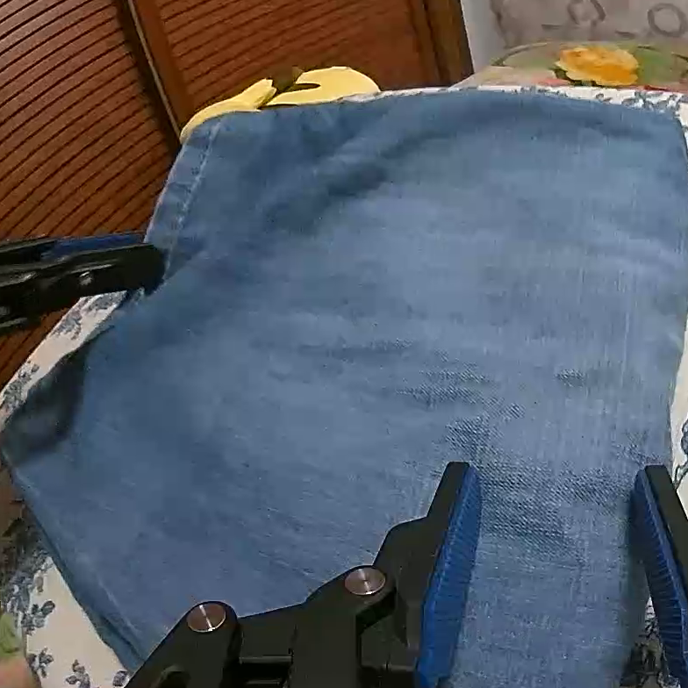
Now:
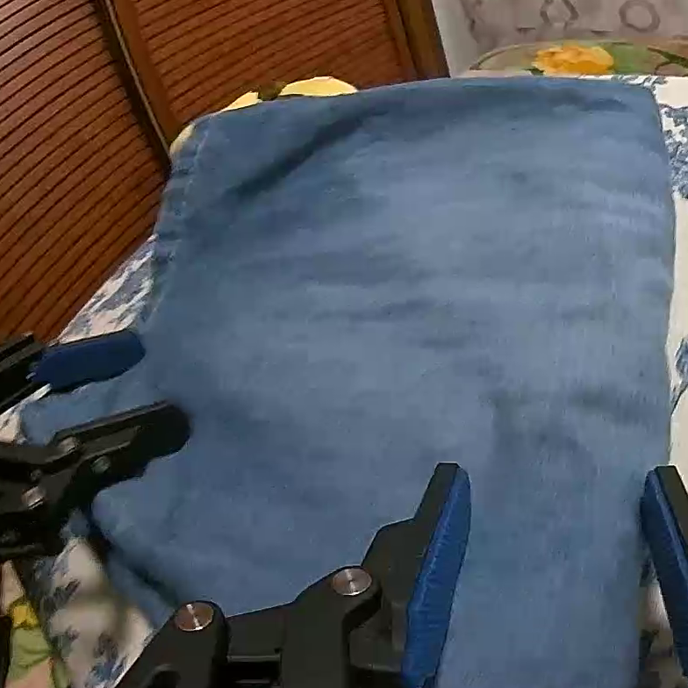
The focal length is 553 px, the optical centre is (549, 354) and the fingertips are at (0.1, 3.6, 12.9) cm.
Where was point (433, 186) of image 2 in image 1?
[441, 206]
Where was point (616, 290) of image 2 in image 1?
[625, 349]
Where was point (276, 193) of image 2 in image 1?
[275, 201]
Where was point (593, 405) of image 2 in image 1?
[585, 499]
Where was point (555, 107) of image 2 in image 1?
[574, 129]
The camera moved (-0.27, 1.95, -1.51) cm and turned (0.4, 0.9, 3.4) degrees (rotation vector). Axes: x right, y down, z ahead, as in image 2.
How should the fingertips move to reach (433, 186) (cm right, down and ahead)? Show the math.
Same point in image 1: (441, 206)
Lens distortion: too large to triangulate
Depth ≈ 21.1 cm
Right of the camera ≈ -4.7 cm
Down from the camera ≈ -6.7 cm
Offset = (right, down, depth) − fingertips = (-4.7, -6.7, 21.1) − (0.1, 3.6, 12.9) = (-4.8, -10.3, 8.2) cm
Would closing now pinch that exact spot? no
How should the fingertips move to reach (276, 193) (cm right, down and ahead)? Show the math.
Same point in image 1: (275, 201)
Lens distortion: too large to triangulate
Depth ≈ 22.2 cm
Right of the camera ≈ -12.4 cm
Down from the camera ≈ -7.3 cm
Offset = (right, down, depth) − fingertips = (-12.4, -7.3, 22.2) − (0.1, 3.6, 12.9) = (-12.5, -10.9, 9.3) cm
Would closing now pinch that exact spot? no
